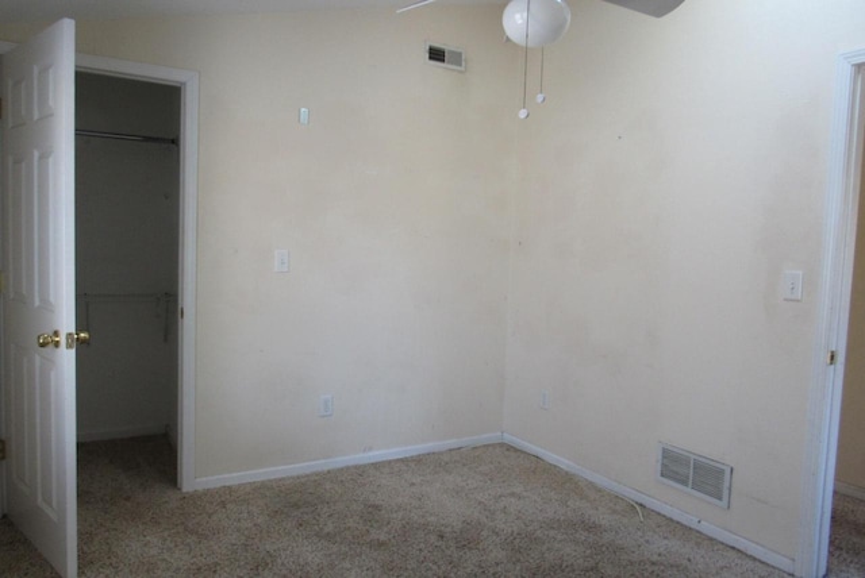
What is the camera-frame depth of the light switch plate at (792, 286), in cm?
238.3
